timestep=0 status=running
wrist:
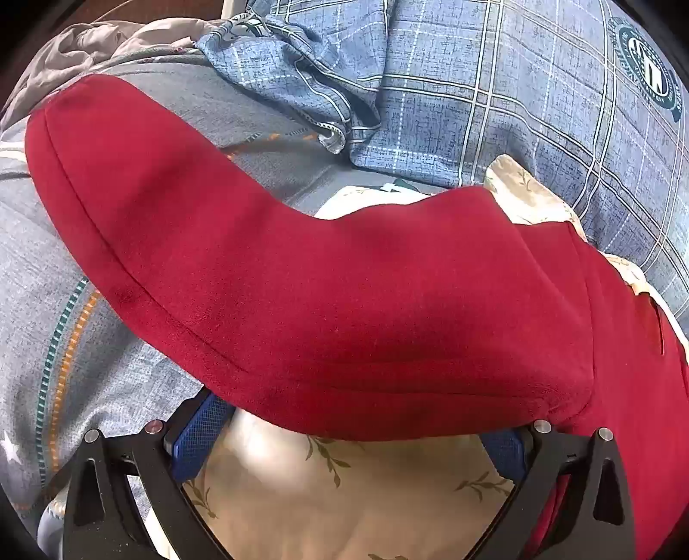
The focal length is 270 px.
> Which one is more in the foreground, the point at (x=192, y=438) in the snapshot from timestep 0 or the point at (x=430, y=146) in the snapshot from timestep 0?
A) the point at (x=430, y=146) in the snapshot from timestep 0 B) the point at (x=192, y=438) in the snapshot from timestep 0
B
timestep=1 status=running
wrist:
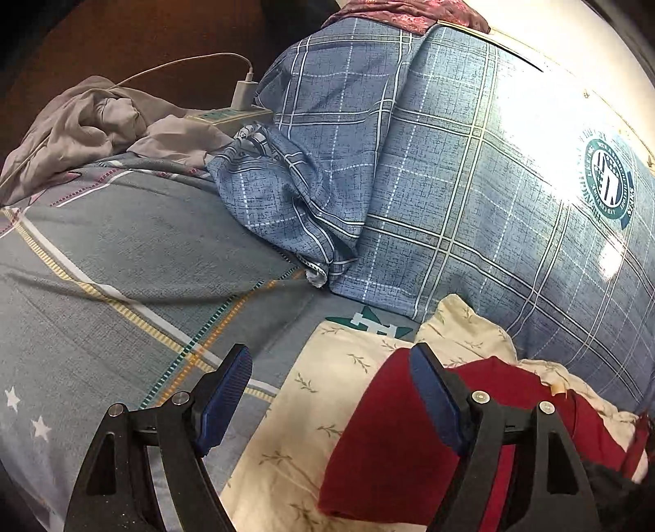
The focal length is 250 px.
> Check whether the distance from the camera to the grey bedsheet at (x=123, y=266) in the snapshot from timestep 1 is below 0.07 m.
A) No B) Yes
A
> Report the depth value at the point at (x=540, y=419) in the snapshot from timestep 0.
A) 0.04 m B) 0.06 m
B
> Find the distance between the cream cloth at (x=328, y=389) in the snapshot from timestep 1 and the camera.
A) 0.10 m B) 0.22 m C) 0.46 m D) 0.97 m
B
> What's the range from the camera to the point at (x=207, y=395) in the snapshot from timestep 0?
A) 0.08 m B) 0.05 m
A
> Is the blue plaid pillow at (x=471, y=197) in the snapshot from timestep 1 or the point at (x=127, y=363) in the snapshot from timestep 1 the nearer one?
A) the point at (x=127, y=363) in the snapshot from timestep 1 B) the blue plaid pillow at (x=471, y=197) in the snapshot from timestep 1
A
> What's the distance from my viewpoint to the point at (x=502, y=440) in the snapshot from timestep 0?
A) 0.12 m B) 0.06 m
B
